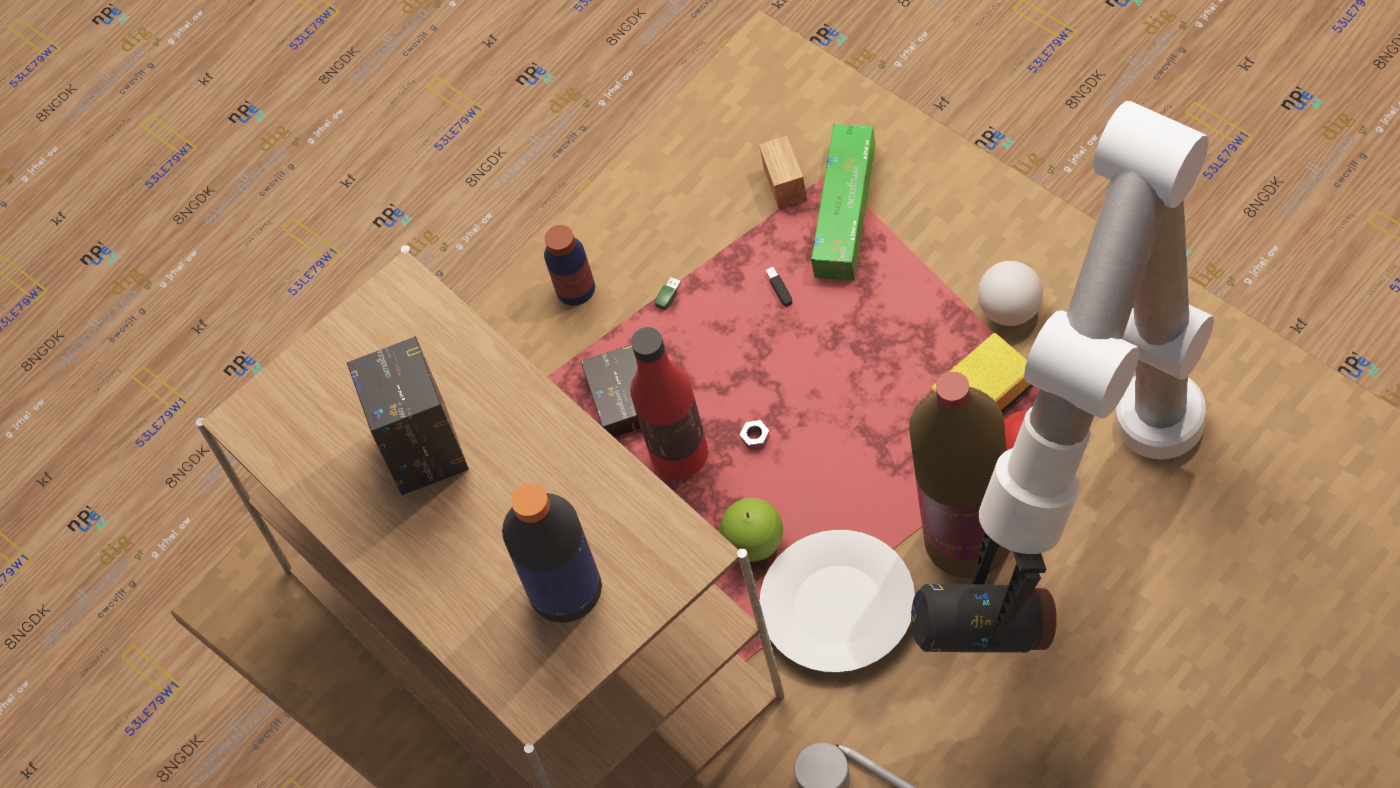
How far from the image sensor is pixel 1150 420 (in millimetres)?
2784

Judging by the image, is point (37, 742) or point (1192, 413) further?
point (37, 742)

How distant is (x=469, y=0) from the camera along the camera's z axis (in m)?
4.019

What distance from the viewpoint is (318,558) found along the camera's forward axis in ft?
8.844

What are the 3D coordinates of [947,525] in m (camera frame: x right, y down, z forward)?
(0.235, 0.125, 2.683)

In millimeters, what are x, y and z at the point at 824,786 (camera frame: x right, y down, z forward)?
(117, 370, 2661)

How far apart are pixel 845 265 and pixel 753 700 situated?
0.484 m

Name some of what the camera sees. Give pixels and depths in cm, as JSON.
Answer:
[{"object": "bottle", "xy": [666, 409], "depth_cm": 274.9}]

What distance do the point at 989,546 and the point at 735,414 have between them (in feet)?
1.390

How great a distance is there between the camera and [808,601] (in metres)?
2.783

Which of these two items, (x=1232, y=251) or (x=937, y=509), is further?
(x=1232, y=251)

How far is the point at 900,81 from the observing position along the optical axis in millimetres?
3856

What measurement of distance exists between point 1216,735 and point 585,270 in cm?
80.9

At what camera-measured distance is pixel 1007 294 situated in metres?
2.858

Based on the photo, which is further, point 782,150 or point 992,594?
point 782,150

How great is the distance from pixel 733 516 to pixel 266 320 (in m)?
1.212

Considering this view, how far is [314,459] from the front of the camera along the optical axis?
256.7 cm

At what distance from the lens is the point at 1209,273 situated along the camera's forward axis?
364.8cm
